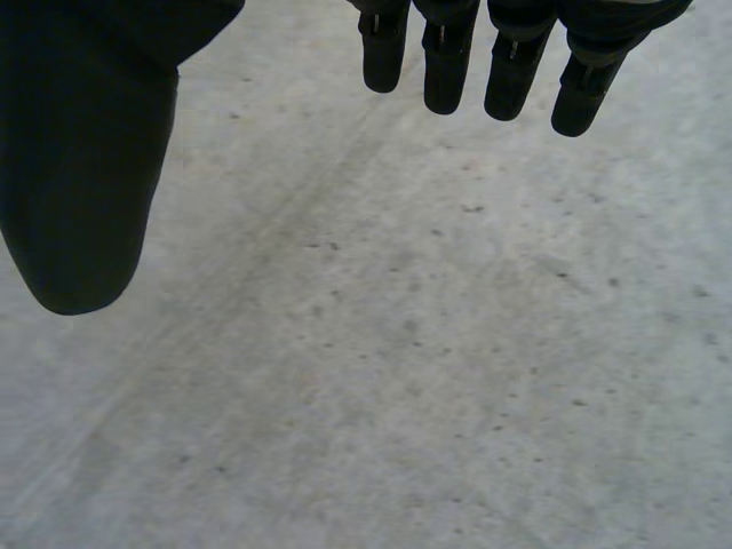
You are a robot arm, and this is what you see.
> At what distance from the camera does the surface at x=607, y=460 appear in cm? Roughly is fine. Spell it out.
Forty-five centimetres.
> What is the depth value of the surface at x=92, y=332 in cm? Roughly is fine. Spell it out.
Forty-eight centimetres.
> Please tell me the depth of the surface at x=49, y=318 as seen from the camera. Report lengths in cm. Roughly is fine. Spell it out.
Forty-eight centimetres.
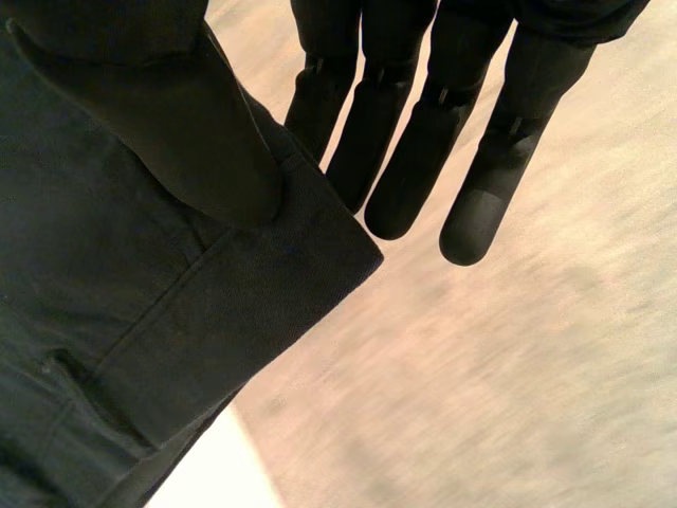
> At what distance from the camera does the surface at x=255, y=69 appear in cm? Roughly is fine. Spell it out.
Seventy-seven centimetres.
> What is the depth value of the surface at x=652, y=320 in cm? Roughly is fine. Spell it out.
Fifty-two centimetres.
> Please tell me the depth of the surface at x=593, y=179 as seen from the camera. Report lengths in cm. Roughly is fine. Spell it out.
Fifty-seven centimetres.
